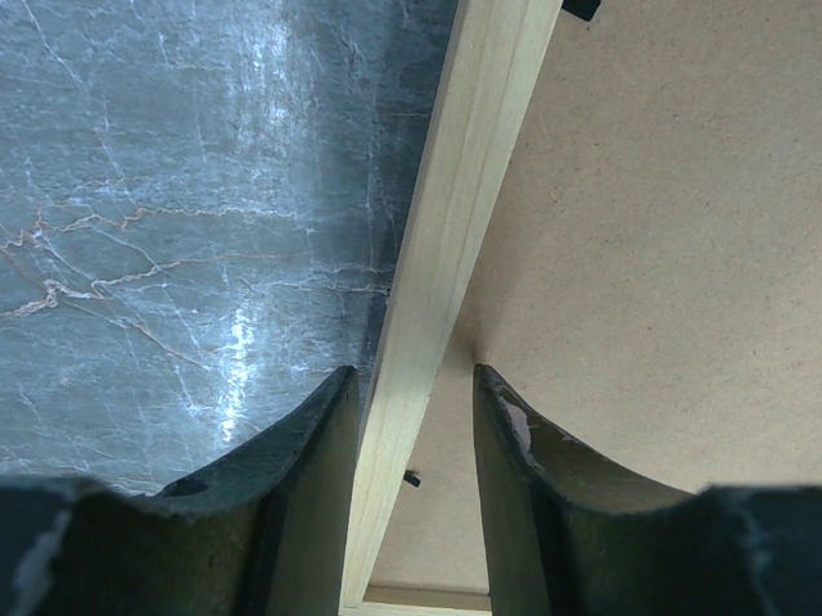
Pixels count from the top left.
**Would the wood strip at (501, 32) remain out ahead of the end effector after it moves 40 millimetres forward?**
No.

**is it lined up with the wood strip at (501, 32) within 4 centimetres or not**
No.

